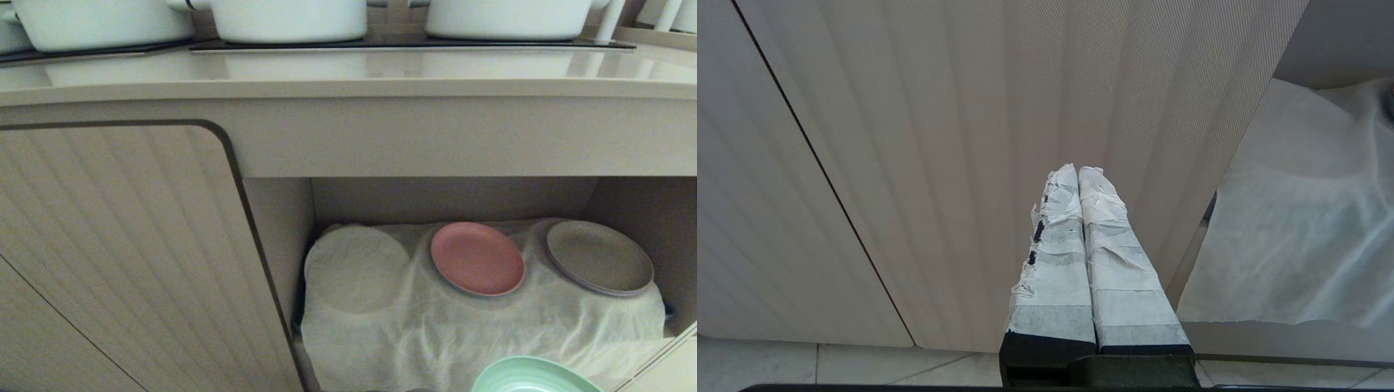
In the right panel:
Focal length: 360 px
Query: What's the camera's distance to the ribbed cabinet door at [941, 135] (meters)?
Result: 0.331 m
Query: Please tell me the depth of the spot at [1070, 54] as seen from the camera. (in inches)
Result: 10.9 in
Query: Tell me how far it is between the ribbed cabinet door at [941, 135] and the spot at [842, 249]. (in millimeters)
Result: 245 mm
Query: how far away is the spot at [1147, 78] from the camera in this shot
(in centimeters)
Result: 28.8 cm
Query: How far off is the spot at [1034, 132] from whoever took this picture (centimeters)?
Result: 32.6 cm
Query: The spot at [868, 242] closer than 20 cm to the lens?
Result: no
